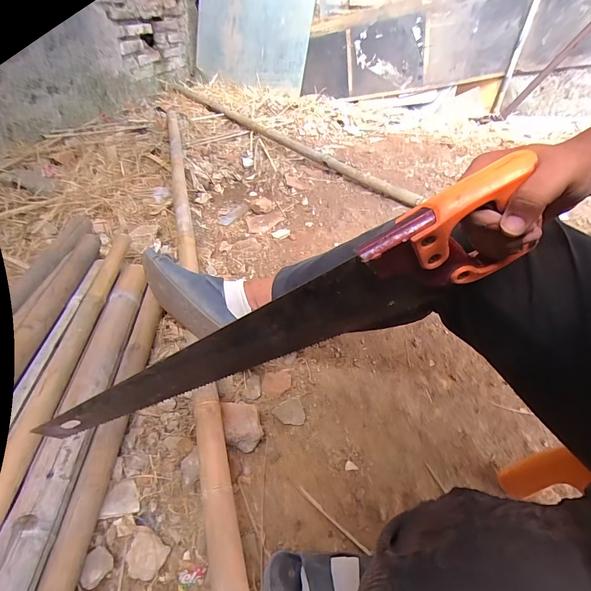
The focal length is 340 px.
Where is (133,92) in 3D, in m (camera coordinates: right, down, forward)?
(-0.972, -1.223, 2.058)

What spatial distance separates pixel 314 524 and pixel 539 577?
46.3cm

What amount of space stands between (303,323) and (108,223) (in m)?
0.916

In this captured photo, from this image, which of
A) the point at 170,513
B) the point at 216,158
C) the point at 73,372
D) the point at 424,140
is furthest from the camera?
the point at 424,140

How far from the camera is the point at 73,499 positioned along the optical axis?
1.521 feet

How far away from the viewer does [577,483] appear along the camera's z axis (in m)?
0.428

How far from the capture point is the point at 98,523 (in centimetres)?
48.9

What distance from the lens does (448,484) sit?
570mm

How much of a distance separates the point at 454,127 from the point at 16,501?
263.5 centimetres

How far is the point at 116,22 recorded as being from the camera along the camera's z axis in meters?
1.862

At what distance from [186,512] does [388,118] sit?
2387 millimetres

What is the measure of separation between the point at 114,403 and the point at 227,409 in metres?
0.260

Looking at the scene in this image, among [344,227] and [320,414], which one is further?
[344,227]

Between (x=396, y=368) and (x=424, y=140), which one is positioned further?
(x=424, y=140)

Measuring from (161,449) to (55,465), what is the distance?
0.150 m

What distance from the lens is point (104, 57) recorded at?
1826 mm

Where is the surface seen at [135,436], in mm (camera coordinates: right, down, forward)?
(-271, 238, 580)

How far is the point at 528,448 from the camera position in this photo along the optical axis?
0.621 metres

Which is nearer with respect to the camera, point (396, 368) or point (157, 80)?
point (396, 368)

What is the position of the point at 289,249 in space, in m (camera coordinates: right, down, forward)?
(-0.018, -0.139, 1.041)

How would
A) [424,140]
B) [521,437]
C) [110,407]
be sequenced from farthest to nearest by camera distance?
[424,140] > [521,437] > [110,407]

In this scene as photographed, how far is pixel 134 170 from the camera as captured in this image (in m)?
1.260

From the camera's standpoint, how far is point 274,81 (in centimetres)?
249.5
